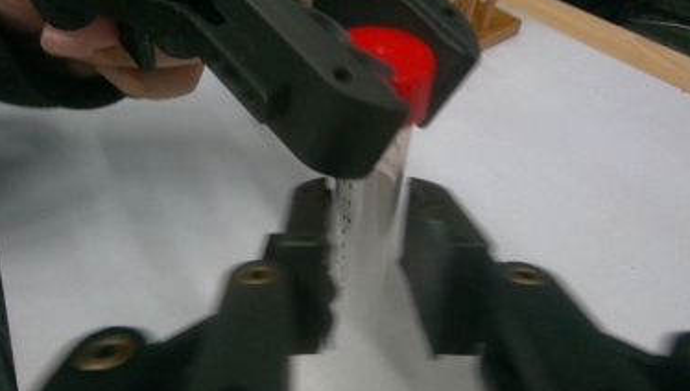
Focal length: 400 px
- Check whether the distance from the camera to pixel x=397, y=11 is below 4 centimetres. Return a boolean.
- false
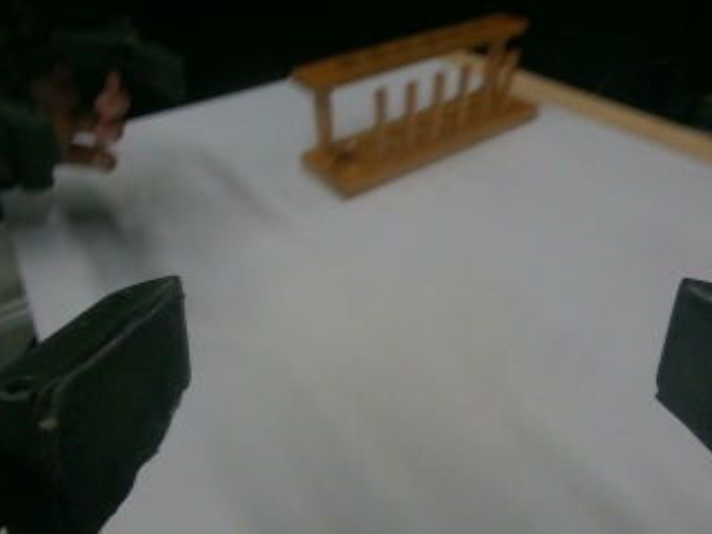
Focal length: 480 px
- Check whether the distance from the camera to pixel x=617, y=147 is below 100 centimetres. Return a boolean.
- true
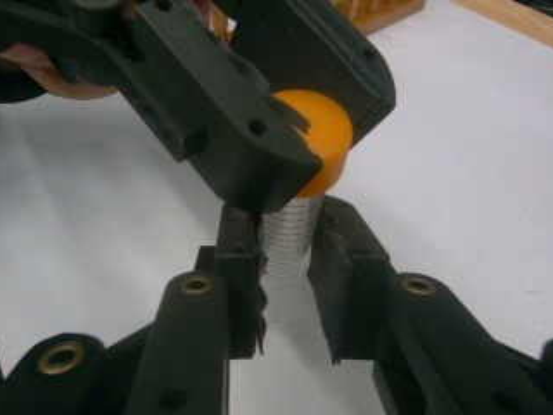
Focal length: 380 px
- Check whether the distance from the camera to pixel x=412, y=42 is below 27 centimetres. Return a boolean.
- false
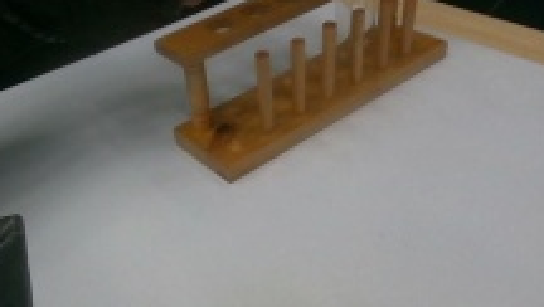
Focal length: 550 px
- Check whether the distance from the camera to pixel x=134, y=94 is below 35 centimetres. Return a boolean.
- false
